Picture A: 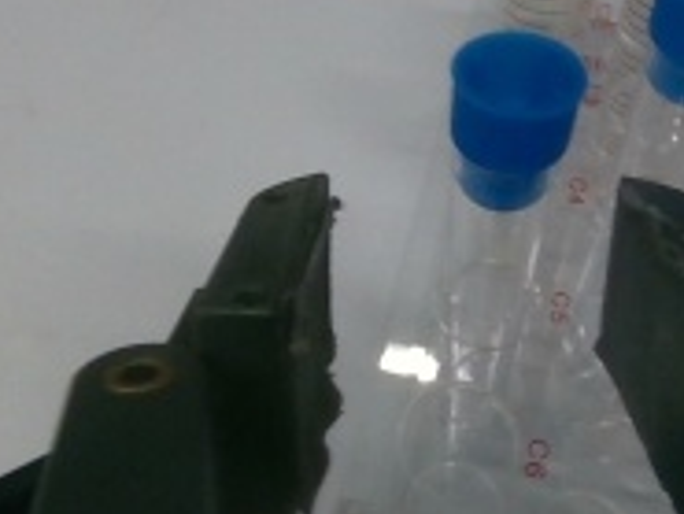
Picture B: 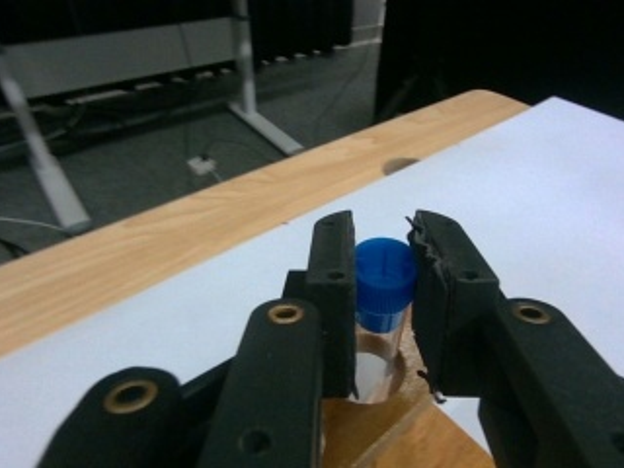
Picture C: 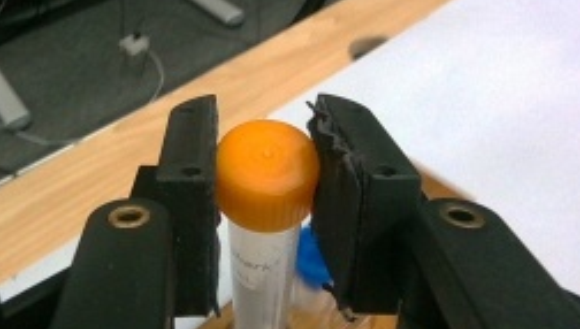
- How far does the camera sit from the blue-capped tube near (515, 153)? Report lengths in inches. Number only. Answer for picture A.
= 3.9
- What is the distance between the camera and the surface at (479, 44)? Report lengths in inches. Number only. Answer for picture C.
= 17.5
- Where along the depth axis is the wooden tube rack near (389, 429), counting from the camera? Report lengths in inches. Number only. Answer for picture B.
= 4.2
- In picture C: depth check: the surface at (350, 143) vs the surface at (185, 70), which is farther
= surface at (185, 70)
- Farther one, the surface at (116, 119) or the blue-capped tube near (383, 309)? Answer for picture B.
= surface at (116, 119)
